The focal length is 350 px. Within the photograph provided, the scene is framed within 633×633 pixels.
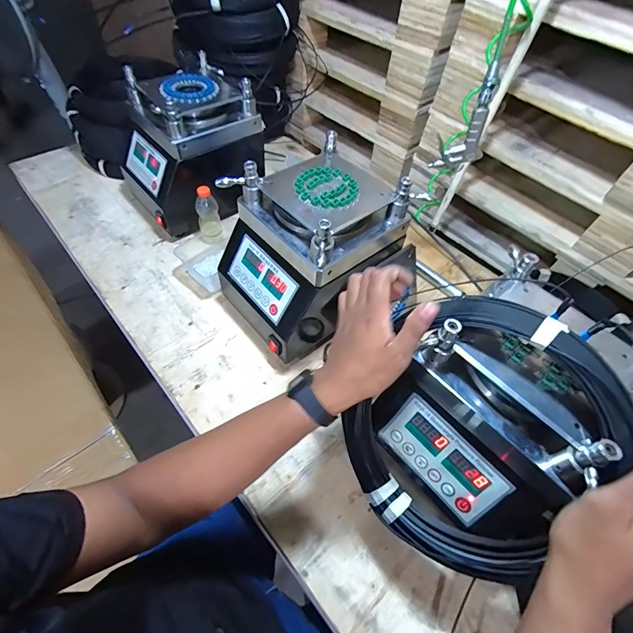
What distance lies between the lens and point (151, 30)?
102.1cm

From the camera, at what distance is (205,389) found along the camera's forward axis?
25.69 inches

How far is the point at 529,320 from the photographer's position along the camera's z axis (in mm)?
373

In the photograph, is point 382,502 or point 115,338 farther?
point 115,338

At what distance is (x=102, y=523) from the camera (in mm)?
307

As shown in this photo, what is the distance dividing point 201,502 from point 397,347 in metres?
0.246

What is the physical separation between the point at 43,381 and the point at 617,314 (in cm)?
162.8

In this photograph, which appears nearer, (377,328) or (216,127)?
(377,328)

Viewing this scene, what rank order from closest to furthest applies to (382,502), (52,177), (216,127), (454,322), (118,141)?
(454,322) < (382,502) < (216,127) < (118,141) < (52,177)

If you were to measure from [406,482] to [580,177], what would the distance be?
753 mm

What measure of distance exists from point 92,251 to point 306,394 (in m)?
0.746

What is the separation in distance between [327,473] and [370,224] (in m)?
0.417

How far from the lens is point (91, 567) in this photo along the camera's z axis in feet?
1.025

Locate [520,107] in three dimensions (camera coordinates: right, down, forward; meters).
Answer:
(0.549, -0.564, 0.955)

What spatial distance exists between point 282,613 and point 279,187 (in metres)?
0.627

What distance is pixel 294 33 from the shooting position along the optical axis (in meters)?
1.046

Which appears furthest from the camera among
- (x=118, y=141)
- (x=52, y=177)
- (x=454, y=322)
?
(x=52, y=177)

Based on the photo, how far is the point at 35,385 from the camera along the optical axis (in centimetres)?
118.7

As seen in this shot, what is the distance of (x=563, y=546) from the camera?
277 mm

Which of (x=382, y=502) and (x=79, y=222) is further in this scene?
(x=79, y=222)

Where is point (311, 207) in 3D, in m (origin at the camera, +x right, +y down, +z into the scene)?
(-0.008, -0.170, 0.553)

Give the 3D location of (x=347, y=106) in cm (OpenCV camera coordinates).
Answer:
(10.2, -70.1, 118.1)

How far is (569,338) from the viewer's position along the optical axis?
0.356 metres
